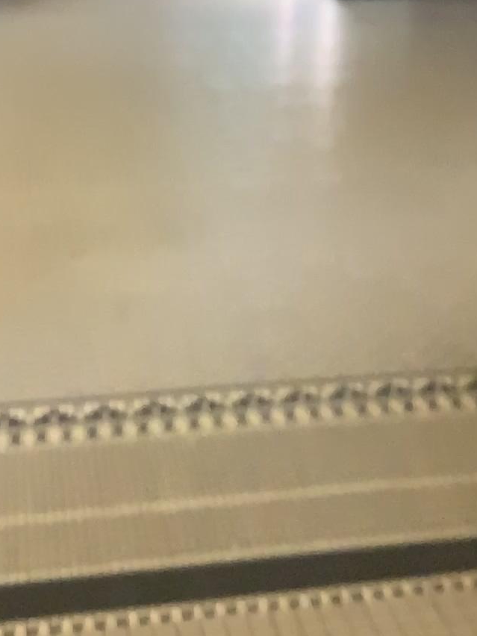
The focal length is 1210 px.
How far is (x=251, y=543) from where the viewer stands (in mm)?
2498

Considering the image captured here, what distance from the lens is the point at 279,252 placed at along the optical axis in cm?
405

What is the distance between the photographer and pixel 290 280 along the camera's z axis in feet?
12.5

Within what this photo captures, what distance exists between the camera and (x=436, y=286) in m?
3.79

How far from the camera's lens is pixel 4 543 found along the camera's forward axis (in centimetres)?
248

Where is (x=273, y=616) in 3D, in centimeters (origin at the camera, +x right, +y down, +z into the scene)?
(6, 55, 230)

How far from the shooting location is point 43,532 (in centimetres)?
252

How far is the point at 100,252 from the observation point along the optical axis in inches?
159

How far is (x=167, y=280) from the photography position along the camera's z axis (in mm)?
3811

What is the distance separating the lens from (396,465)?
2780 mm
